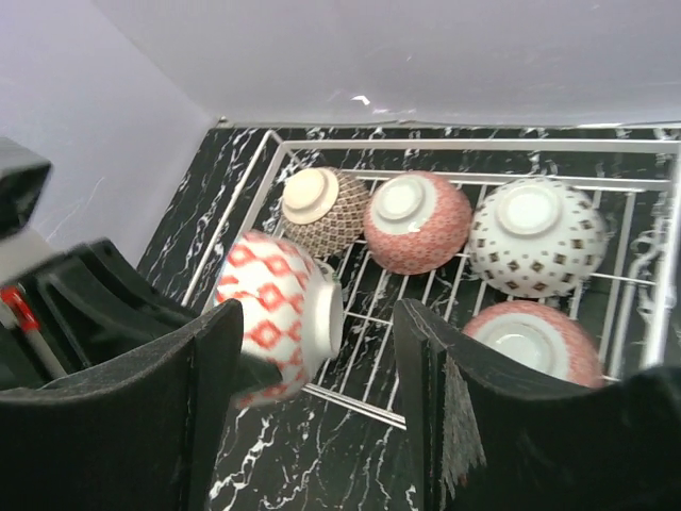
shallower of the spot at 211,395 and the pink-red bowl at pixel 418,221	spot at 211,395
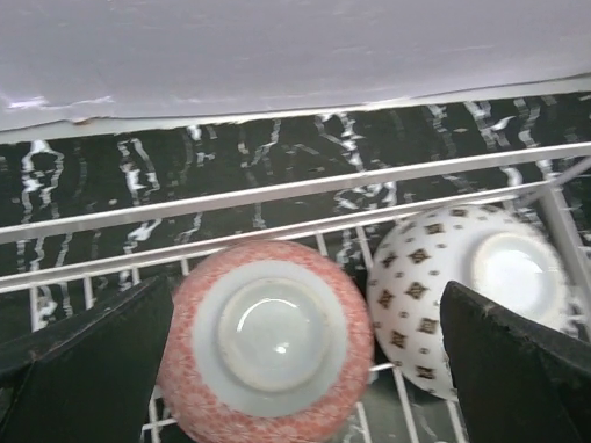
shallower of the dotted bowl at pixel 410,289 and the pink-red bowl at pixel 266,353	pink-red bowl
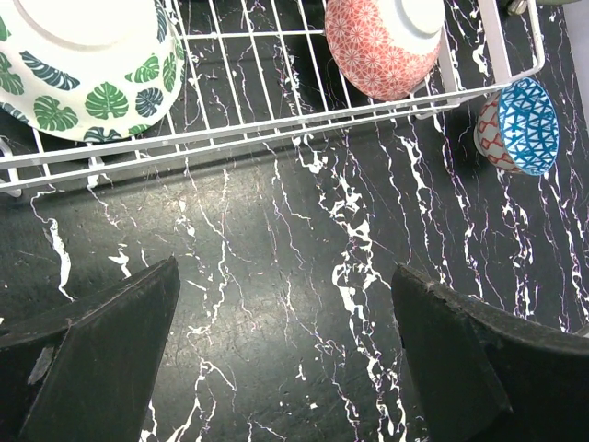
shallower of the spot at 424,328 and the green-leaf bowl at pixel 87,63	spot at 424,328
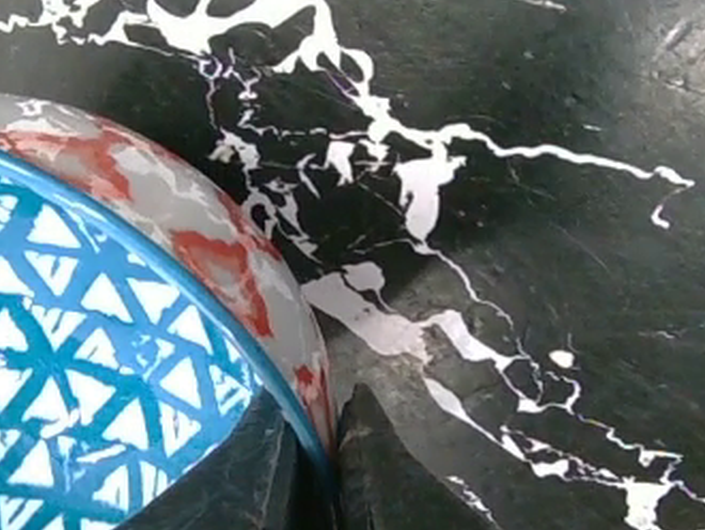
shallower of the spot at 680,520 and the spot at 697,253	spot at 697,253
